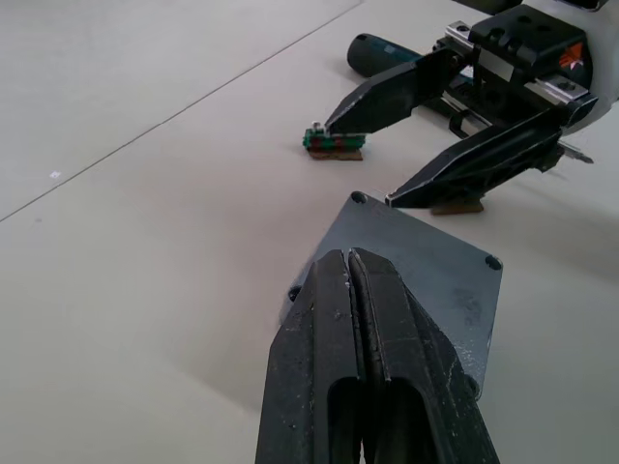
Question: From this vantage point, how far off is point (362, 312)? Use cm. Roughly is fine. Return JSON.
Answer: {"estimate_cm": 7}

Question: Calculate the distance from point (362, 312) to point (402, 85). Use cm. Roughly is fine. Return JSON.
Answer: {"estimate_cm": 15}

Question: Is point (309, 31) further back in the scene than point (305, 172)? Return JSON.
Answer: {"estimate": true}

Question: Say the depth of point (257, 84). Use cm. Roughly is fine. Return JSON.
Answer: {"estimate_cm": 32}

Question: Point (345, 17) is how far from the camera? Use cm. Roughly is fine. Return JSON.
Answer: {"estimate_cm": 44}

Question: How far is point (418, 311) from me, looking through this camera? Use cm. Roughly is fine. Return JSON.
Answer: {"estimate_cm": 7}

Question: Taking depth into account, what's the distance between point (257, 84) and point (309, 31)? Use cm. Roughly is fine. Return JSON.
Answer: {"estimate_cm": 13}

